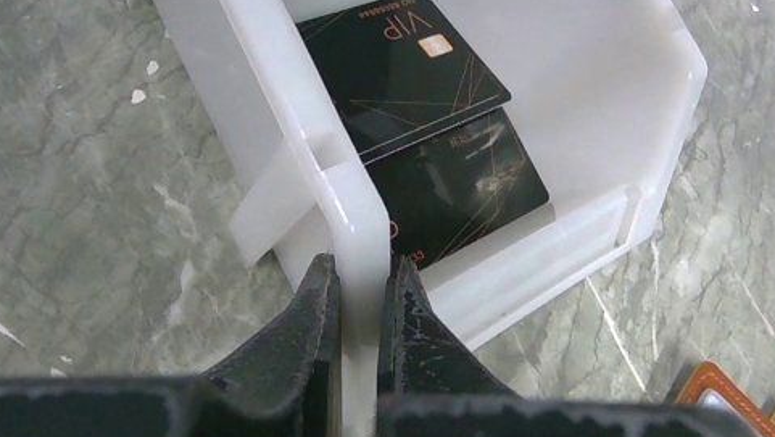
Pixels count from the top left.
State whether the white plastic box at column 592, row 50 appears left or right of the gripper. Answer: right
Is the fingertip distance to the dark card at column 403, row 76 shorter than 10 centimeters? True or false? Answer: True
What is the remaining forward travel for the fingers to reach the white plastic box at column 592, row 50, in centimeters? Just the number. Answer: 8.6
